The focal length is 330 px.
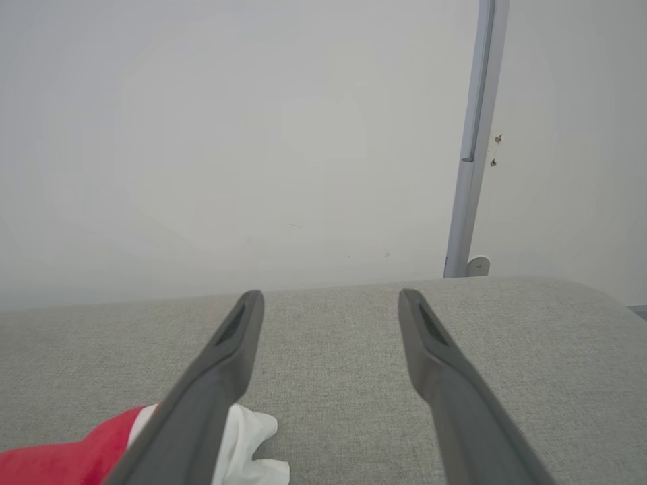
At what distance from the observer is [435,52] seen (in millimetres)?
421

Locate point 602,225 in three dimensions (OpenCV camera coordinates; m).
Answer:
(0.521, -0.032, 0.612)

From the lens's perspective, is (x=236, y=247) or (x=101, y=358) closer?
(x=101, y=358)

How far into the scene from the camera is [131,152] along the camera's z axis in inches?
17.97

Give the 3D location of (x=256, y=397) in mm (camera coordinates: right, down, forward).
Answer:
(-53, 123, 265)

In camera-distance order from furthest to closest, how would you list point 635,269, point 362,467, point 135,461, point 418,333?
point 635,269 → point 362,467 → point 418,333 → point 135,461

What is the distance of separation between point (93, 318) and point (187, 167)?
0.225 metres

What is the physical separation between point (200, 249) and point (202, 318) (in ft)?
0.636

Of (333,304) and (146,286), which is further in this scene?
(146,286)

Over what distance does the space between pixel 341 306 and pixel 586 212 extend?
0.528 meters

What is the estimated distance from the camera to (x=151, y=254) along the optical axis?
0.530m

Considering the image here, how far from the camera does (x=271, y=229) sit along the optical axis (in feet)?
1.712

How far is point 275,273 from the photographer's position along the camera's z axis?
1.830ft

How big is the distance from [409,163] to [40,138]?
1.668 feet

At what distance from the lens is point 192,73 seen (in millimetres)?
418

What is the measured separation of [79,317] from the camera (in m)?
0.384

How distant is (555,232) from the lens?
61.5cm

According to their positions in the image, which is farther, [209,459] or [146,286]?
[146,286]

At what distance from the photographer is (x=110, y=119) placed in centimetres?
43.5

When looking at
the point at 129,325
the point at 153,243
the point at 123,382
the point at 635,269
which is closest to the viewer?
the point at 123,382

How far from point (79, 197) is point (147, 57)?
226 mm

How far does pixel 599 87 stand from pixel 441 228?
12.64 inches

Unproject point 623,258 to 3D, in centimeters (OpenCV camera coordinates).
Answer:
(59.6, 3.1, 64.8)
